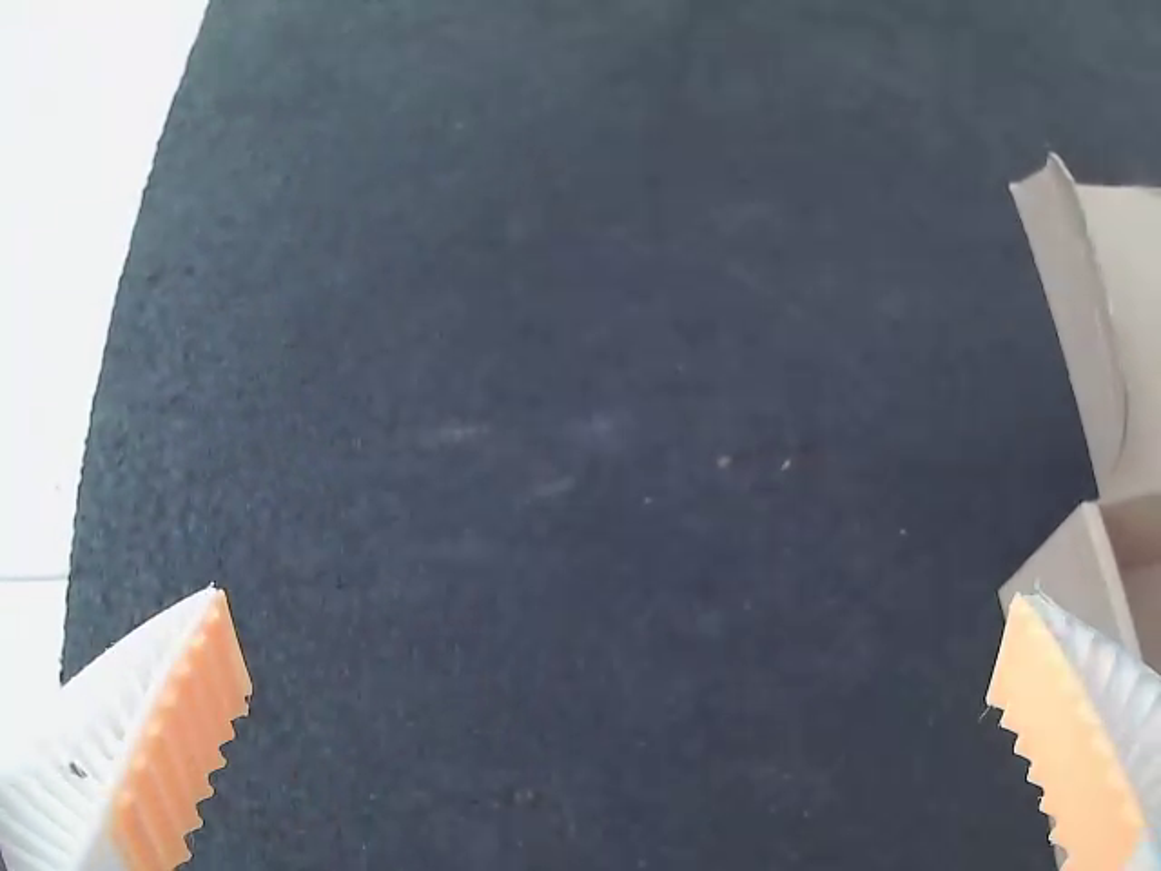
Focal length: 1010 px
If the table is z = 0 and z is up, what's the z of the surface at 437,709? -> Relative to the table, the height of the surface at 437,709 is 0.0 centimetres.
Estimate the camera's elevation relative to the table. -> The lens's height over the table is 36.1 centimetres.
